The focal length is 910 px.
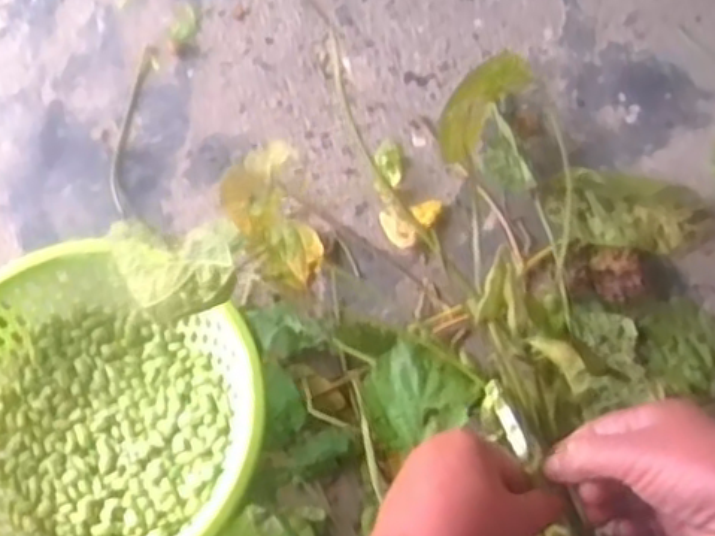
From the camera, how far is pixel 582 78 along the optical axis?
0.94 metres

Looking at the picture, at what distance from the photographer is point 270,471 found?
78.9 centimetres

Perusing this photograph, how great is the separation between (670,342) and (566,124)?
0.24 m

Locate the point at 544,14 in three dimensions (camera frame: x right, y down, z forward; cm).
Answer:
(20.0, -27.2, 96.3)

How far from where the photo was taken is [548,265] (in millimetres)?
846

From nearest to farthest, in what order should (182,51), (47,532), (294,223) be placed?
(47,532)
(294,223)
(182,51)

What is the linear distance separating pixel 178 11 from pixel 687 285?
591 mm

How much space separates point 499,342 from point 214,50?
0.54 m

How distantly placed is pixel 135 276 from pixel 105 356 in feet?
0.70

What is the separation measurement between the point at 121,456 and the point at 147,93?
37.8 cm

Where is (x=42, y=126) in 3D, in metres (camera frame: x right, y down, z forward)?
(-0.330, -0.148, 0.926)

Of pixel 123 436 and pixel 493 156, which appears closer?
pixel 123 436

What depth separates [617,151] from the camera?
0.90 metres

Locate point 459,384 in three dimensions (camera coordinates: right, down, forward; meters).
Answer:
(0.060, 0.069, 0.566)

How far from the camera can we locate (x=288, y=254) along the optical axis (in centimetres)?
85.6

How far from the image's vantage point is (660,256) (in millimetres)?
855

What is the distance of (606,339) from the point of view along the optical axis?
82.2cm

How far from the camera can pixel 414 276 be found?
850mm

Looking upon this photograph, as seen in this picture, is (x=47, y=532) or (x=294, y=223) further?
(x=294, y=223)

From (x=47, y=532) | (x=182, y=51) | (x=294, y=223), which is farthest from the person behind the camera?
(x=182, y=51)

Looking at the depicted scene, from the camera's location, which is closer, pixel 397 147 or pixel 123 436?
pixel 123 436

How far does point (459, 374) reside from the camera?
0.57 meters

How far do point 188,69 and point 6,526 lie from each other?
1.553ft
